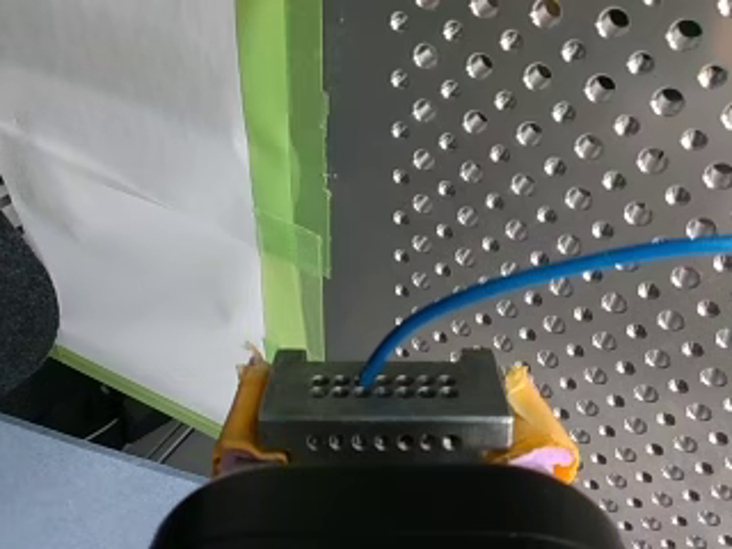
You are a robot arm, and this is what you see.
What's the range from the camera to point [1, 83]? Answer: 42.4 cm
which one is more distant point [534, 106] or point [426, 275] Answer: point [426, 275]
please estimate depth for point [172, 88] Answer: 32.3 cm
